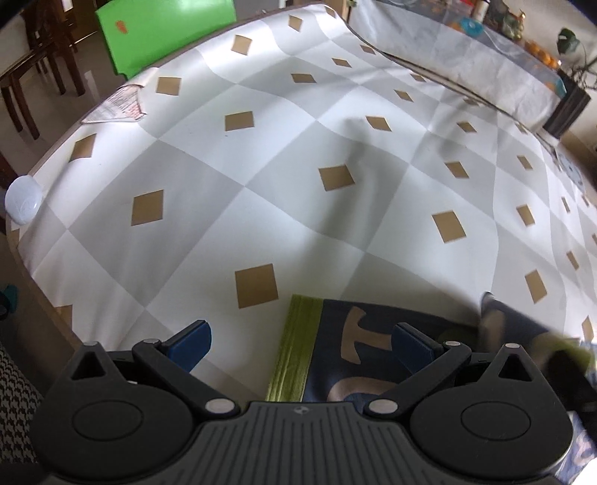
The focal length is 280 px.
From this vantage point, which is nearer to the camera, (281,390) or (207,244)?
(281,390)

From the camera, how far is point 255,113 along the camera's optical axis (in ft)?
1.265

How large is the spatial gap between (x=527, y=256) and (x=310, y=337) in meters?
0.344

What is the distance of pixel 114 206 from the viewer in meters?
0.299

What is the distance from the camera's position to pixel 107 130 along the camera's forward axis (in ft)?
1.020

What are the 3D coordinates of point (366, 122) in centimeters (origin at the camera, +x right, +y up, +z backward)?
(11.8, 24.3, -44.7)

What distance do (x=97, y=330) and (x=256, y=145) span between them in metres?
0.314

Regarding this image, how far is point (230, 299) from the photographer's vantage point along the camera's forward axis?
282mm

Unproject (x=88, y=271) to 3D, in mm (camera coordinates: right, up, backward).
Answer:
(-256, -15, -264)

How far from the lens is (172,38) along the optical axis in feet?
1.171

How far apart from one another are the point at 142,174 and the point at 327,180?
0.256m

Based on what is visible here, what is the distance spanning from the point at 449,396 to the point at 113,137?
464 millimetres

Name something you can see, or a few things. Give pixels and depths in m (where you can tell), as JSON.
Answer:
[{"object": "table", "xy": [262, 193], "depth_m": 0.335}, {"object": "navy lettered garment", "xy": [358, 347], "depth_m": 0.246}, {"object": "green chair", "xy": [167, 30]}]

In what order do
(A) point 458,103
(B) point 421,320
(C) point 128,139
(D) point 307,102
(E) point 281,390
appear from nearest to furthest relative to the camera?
(E) point 281,390 < (B) point 421,320 < (C) point 128,139 < (D) point 307,102 < (A) point 458,103

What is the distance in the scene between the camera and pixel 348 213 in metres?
0.336

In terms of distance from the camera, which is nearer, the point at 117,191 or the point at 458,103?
the point at 117,191

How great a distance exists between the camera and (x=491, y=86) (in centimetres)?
100.0

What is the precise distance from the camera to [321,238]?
1.058ft
